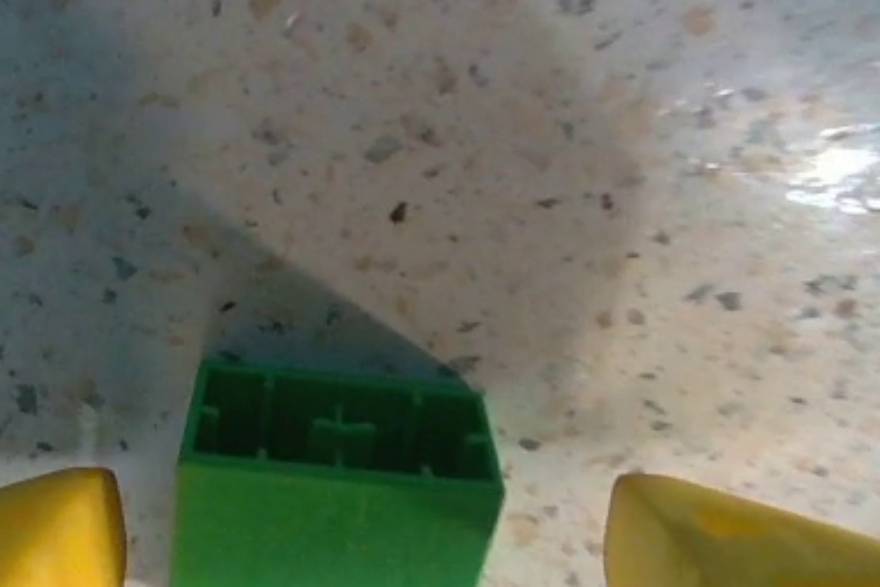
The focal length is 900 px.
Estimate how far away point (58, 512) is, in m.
0.08
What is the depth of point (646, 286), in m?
0.09
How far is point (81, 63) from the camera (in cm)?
8.2
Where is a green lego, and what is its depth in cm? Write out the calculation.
Position in the image: (337, 498)
Edges: (176, 537), (481, 563)
Size in pixels = √((481 − 176)² + (563 − 537)²) = 306 px
Actual size ≈ 3.0 cm
Depth = focal length × actual size / size in pixels = 900 × 3.0 / 306 = 8.8 cm
